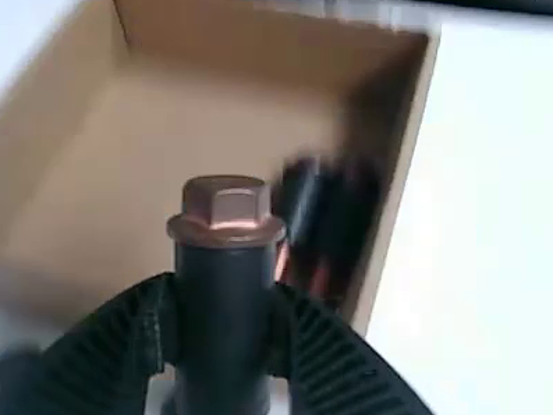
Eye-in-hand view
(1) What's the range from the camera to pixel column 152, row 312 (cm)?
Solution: 11.7 centimeters
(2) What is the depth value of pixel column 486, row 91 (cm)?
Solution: 31.4 centimeters
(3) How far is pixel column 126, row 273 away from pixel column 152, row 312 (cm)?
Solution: 14.5 centimeters
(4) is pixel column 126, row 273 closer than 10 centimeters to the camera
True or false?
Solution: False
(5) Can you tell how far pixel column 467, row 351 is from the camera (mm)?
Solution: 229 millimeters
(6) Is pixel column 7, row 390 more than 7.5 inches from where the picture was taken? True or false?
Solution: False
